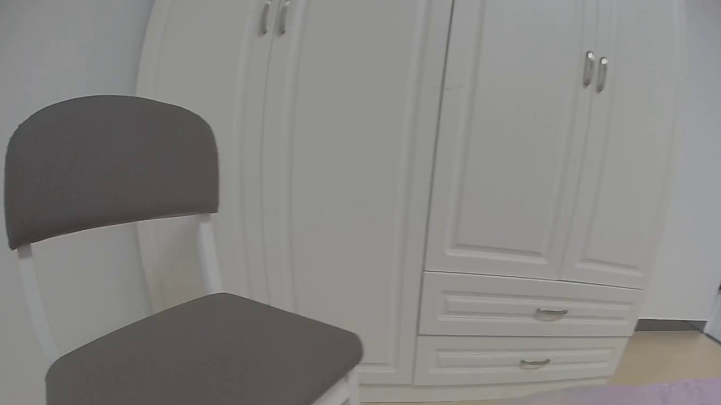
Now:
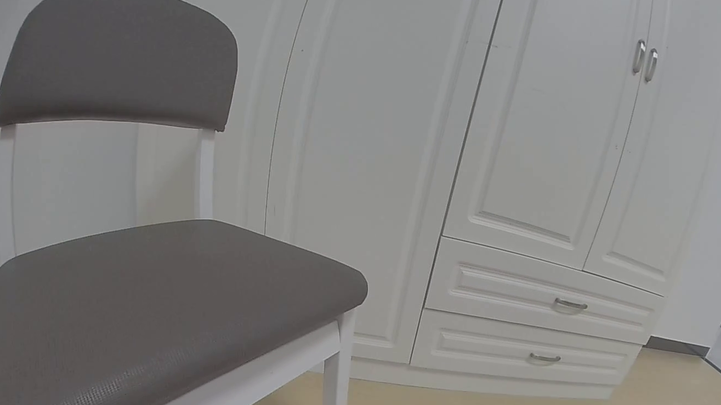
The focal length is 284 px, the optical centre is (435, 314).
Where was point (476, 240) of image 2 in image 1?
[455, 270]
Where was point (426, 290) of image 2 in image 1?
[417, 319]
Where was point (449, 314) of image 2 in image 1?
[442, 337]
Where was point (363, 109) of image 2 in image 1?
[337, 170]
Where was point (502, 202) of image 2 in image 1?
[474, 232]
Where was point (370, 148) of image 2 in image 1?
[349, 204]
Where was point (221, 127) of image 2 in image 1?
[215, 209]
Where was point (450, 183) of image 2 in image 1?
[425, 224]
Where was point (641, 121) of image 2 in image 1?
[598, 131]
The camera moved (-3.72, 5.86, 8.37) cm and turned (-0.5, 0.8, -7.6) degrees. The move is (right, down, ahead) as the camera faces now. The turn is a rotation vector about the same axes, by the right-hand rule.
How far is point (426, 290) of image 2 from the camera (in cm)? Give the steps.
Same point in image 1: (417, 319)
Lens distortion: small
With the camera's turn undone = (417, 319) rotated by (0.5, -0.8, 7.6) degrees = (413, 314)
Disparity in y = 314 - 290 = 24 px
Pixels from centre = 314 - 314 = 0 px
Depth = (focal length * move down - pixels from centre * move ahead) / disparity = (284 * 5.86 - 0 * 8.37) / 24 = (1664.24 - 0) / 24 = 1664.24 / 24 = 69.3 cm
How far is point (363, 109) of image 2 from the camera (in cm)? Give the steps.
Same point in image 1: (337, 170)
Lens distortion: too large to triangulate
Estimated depth ~ 49.3 cm
